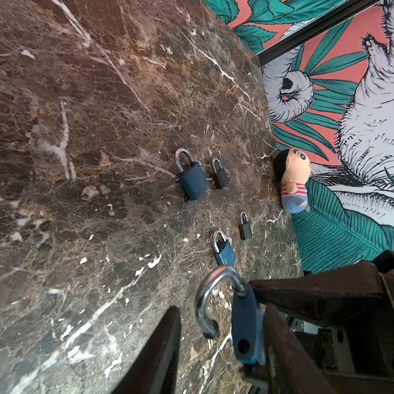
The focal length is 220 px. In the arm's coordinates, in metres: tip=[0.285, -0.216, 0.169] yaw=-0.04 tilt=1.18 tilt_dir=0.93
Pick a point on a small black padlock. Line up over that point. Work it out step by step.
Small black padlock: pixel (221, 174)
Going straight down, the gripper lands at: (197, 316)
Offset right in the image ≈ 0.205 m
Offset up in the image ≈ 0.187 m
Image right, in the arm's axes = (cos(yaw), sin(yaw)) = (cos(-0.04), sin(-0.04)) = (0.999, -0.040)
Image up, in the arm's axes = (-sin(yaw), cos(yaw)) = (0.040, 0.999)
Move = offset right × image right + offset up × image up = 0.205 × (0.999, -0.040) + 0.187 × (0.040, 0.999) = (0.212, 0.179) m
Target = tip + move = (0.285, -0.216) + (0.212, 0.179) = (0.497, -0.037) m
Length of the move = √(0.212² + 0.179²) = 0.277 m
Lined up before moving (within 0.02 m)? 0.277 ≥ 0.02, so no
